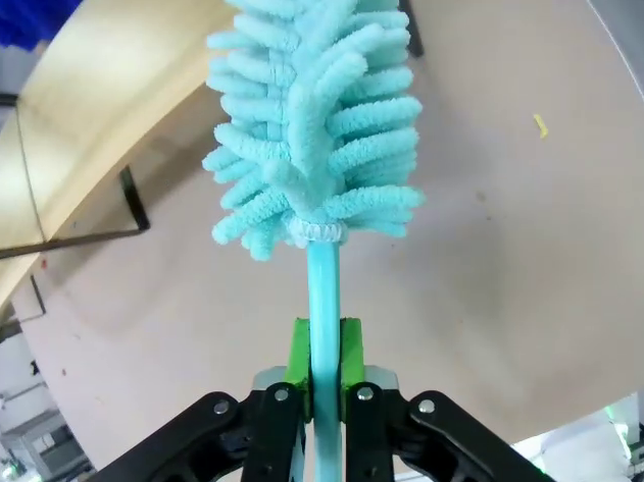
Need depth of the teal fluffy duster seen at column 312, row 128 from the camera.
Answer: 9.7 cm
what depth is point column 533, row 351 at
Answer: 32.8 cm
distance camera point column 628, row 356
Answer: 28.9 cm
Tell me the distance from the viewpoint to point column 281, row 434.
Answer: 8.5 cm
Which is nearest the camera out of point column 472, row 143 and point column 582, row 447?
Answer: point column 472, row 143
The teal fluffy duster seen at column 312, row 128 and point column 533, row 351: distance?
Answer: 35.0 cm
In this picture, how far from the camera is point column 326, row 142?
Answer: 10.1 cm
